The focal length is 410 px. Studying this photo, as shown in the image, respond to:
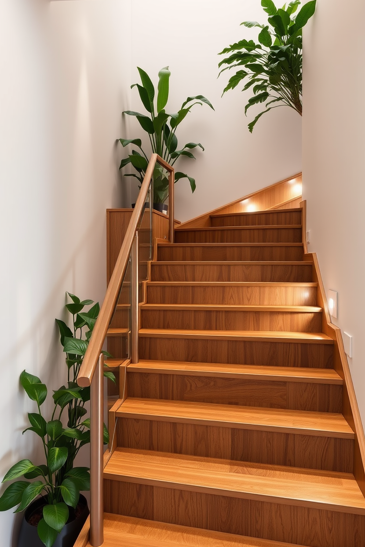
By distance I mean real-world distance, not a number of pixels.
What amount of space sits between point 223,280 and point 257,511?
1635 millimetres

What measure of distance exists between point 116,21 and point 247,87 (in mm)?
1449

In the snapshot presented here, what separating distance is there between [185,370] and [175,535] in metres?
0.76

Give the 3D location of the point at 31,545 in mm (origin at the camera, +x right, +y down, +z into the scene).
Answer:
(-615, 1109, 1699)

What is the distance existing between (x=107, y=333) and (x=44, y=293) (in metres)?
0.62

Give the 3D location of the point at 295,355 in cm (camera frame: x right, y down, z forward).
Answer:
(63, 46, 230)

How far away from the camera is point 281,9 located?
3.38m

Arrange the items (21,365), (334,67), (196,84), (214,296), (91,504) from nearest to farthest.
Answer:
(91,504)
(21,365)
(334,67)
(214,296)
(196,84)

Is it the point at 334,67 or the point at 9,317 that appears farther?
the point at 334,67

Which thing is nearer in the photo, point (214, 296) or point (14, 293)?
point (14, 293)

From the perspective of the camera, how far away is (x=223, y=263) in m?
3.02

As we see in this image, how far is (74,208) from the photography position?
2675mm

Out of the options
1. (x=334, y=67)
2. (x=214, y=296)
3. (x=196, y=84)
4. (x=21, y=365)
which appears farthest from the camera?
(x=196, y=84)

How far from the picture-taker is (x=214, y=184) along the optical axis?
475 cm

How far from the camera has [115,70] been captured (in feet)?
12.8

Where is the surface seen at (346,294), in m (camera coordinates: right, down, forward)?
(0.83, 0.11, 2.06)

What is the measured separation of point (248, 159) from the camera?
15.3 feet

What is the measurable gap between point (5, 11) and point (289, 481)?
231 centimetres

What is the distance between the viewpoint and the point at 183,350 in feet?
8.00

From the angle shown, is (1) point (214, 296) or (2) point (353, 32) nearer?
(2) point (353, 32)

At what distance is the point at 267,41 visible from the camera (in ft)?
11.2

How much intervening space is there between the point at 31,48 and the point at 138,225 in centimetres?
110

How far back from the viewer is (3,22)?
5.62ft
